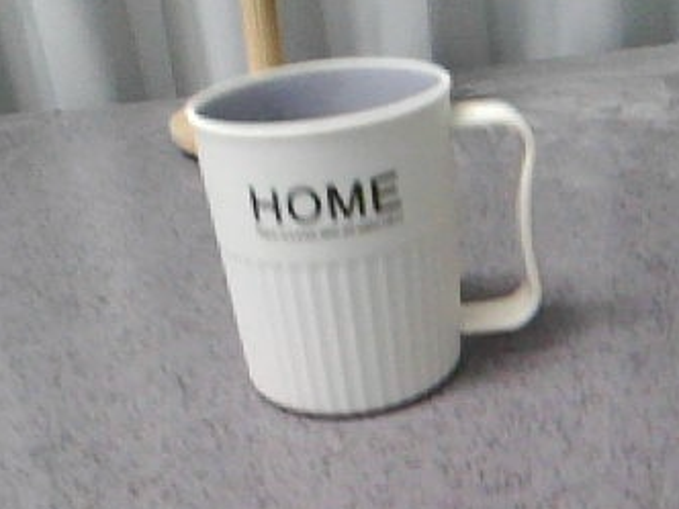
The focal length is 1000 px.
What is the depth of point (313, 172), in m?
0.28
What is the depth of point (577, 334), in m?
0.35
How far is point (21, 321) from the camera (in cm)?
41.4
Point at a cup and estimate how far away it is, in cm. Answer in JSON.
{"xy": [328, 152], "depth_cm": 27.4}
